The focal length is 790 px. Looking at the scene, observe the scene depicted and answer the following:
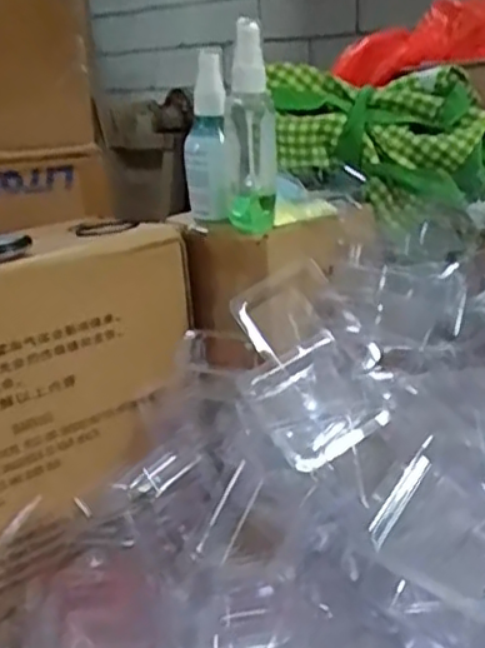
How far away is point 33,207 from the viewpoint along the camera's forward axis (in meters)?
0.764

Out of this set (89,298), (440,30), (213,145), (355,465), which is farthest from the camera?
(440,30)

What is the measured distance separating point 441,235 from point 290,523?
23.8 cm

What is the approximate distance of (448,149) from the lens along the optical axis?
2.057 ft

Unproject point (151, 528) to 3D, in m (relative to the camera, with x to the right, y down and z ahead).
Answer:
(-0.058, 0.131, 0.498)

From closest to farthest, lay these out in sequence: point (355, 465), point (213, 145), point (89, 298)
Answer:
1. point (355, 465)
2. point (89, 298)
3. point (213, 145)

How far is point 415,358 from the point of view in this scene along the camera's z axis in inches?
21.22

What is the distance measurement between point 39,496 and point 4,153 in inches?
12.80

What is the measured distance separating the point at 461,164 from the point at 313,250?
5.74 inches

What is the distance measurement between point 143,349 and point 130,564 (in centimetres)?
15.7

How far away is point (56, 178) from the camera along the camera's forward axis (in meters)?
0.749

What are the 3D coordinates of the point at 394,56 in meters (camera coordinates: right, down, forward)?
(0.142, -0.248, 0.757)

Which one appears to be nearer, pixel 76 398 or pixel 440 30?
pixel 76 398

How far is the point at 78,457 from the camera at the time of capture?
56.1cm

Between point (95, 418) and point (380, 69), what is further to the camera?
point (380, 69)

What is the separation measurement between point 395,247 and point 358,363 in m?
0.166

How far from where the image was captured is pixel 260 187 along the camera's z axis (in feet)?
1.929

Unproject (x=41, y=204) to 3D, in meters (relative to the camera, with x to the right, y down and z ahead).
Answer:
(-0.190, -0.112, 0.766)

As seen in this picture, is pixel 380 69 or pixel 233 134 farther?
pixel 380 69

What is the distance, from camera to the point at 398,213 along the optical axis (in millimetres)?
653

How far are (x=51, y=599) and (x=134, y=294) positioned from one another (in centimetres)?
21.3

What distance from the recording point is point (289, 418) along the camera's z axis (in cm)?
50.2

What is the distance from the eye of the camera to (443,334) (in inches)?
21.61
